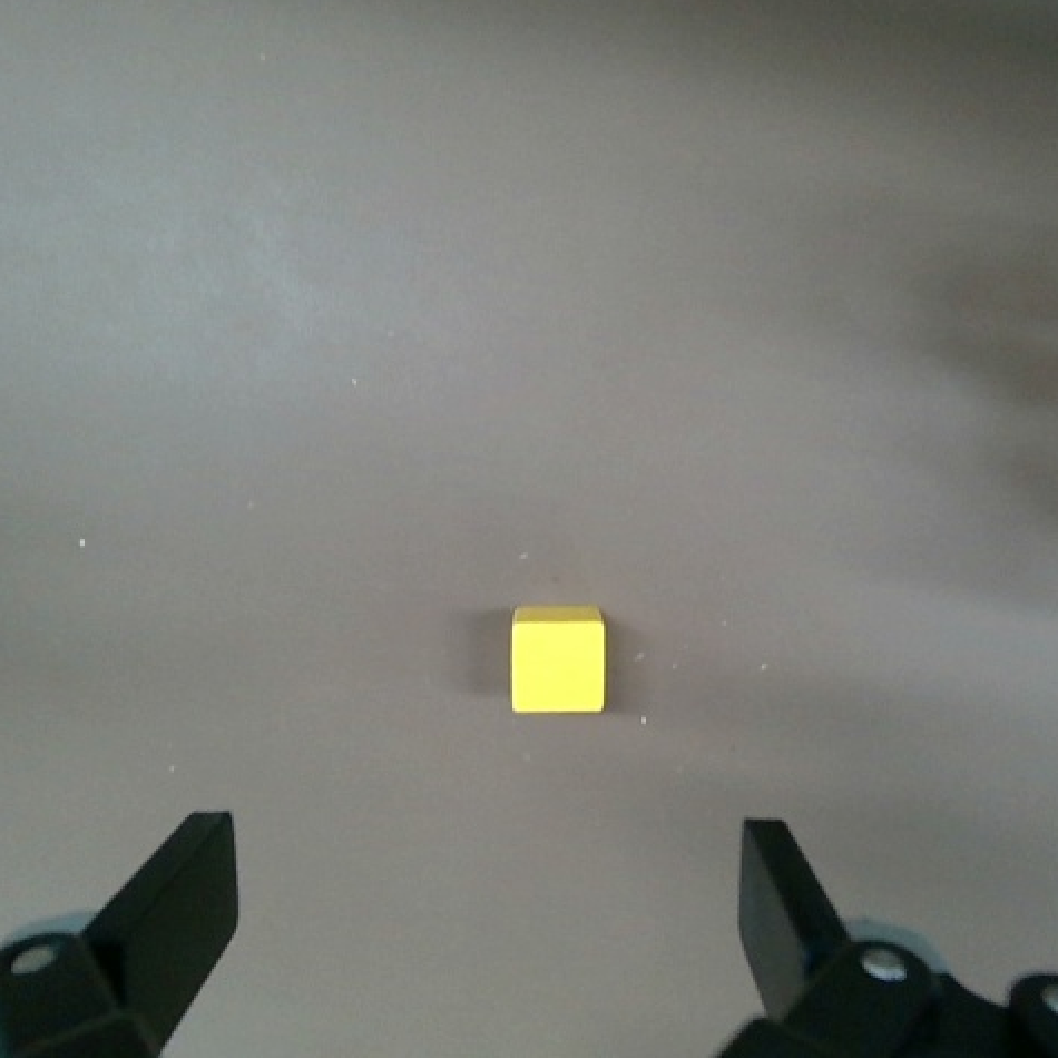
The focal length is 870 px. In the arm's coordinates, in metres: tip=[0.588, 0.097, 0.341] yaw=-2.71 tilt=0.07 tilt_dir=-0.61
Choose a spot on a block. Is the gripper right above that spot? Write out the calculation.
Block: pixel (560, 640)
Going straight down, the gripper lands at: (552, 598)
Error right in the image: about 0.005 m
Error up in the image: about -0.017 m
Image right, in the arm's axes = (cos(yaw), sin(yaw)) = (cos(-2.71), sin(-2.71)) = (-0.908, -0.418)
Image up, in the arm's axes = (-sin(yaw), cos(yaw)) = (0.418, -0.908)
Move = error right * image right + error up * image up = 0.005 * (-0.908, -0.418) + (-0.017) * (0.418, -0.908) = (-0.012, 0.013) m
New position = tip + move = (0.588, 0.097) + (-0.012, 0.013) = (0.576, 0.110) m
Distance to move = sqrt((-0.012)^2 + 0.013^2) = 0.018 m
Lined up (within 0.02 m)? 0.018 < 0.02, so yes
